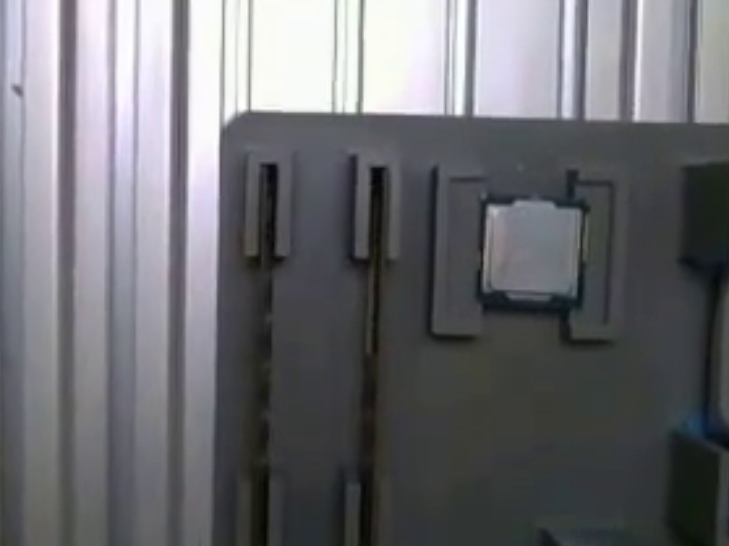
Is the separation between pixel x=288, y=356 and the camera under 78 cm?
Yep
the camera and pixel x=356, y=474 more than 60 cm apart?
Nope
How far is pixel x=589, y=424 away from pixel x=662, y=252? Tell me briefly.
Roughly 6.4 cm.
Can you tell how far pixel x=259, y=48 is from the camera? Tell me briefly.
Roughly 35.6 cm.
what is distance of pixel x=215, y=239 to the camera
Tell me briefly.
It's 35.6 cm away.
